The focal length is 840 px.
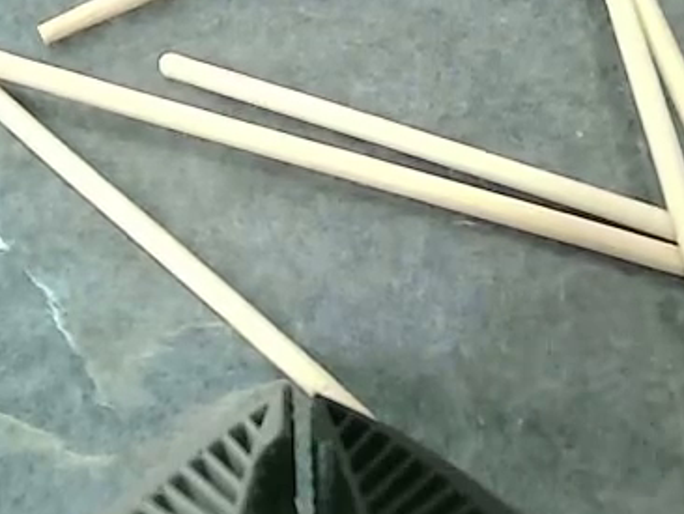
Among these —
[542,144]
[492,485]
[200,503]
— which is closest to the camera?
[200,503]

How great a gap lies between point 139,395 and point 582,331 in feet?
0.288

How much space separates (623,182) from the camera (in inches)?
7.07

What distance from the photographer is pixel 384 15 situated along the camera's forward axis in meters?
0.197

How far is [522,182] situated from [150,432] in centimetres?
9.1

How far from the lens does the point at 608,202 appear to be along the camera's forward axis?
0.173 m

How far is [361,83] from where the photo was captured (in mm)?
190

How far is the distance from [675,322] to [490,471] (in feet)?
0.160

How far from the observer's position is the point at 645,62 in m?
0.188

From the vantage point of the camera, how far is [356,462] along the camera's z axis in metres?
0.111

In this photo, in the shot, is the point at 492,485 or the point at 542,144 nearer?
the point at 492,485

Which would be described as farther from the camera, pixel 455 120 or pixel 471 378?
pixel 455 120

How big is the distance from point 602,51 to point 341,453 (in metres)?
0.124

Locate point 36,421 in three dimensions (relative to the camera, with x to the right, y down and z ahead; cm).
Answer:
(-5.8, 3.1, 16.1)

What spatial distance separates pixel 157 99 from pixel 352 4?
0.167 feet

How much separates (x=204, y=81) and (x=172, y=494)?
11.2cm

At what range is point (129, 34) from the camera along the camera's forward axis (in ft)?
0.641

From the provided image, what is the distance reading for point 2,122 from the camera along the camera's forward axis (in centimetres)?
18.6

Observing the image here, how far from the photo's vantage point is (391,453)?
0.112 meters

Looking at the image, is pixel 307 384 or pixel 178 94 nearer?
pixel 307 384

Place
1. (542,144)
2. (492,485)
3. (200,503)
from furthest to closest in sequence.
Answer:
1. (542,144)
2. (492,485)
3. (200,503)

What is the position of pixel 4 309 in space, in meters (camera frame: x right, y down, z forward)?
(-0.067, 0.010, 0.170)

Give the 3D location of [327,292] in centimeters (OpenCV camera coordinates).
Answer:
(-0.3, 0.7, 17.1)
